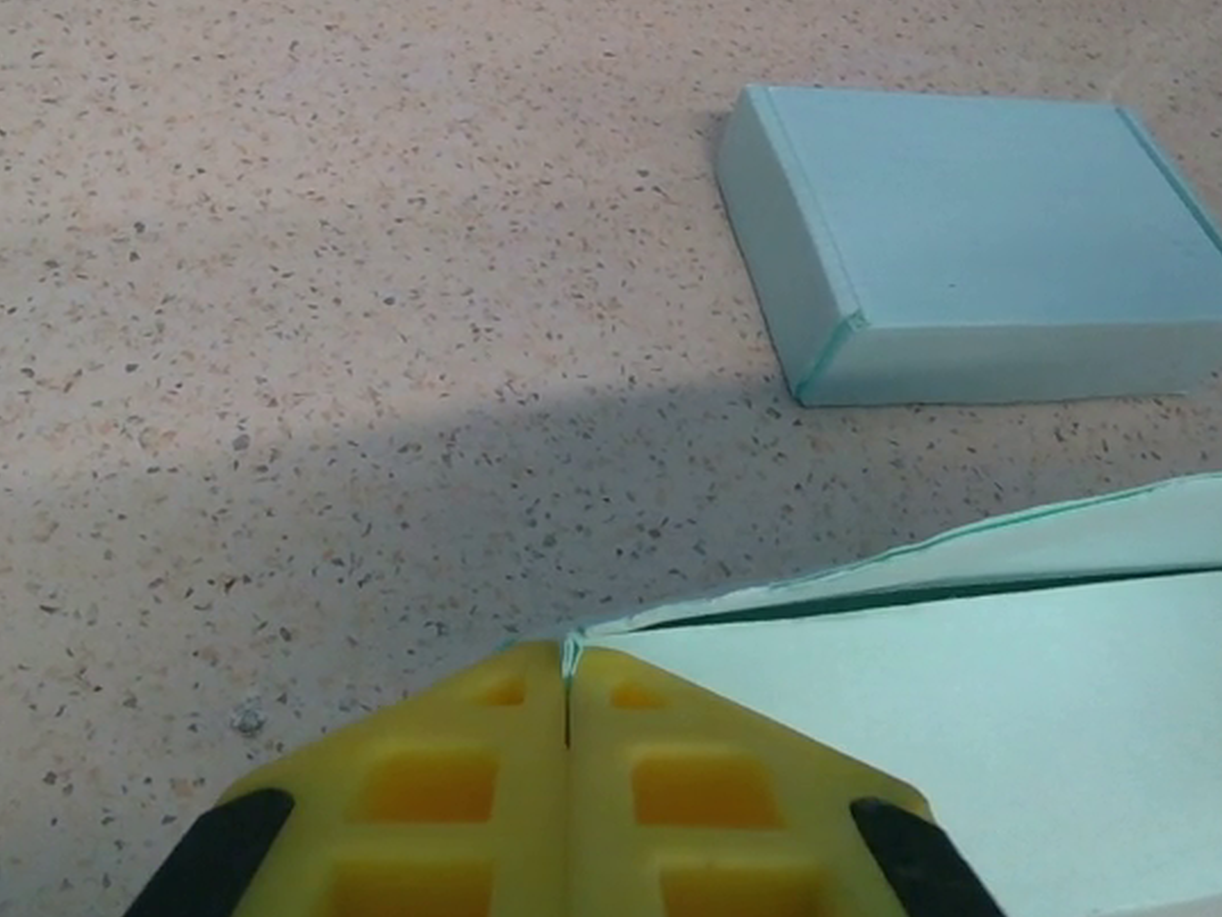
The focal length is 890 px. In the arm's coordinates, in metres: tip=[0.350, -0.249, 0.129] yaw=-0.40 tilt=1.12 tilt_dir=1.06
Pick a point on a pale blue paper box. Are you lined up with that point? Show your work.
Pale blue paper box: pixel (952, 251)
Spot straight below the gripper: (456, 861)
Error right in the image ≈ 0.132 m
Error up in the image ≈ 0.160 m
Image right, in the arm's axes = (cos(yaw), sin(yaw)) = (cos(-0.40), sin(-0.40)) = (0.921, -0.389)
Image up, in the arm's axes = (-sin(yaw), cos(yaw)) = (0.389, 0.921)
Move = error right × image right + error up × image up = 0.132 × (0.921, -0.389) + 0.160 × (0.389, 0.921) = (0.184, 0.096) m
Goal = tip + move = (0.350, -0.249) + (0.184, 0.096) = (0.534, -0.153) m
Length of the move = √(0.184² + 0.096²) = 0.208 m
Lined up (within 0.02 m)? 0.208 ≥ 0.02, so no
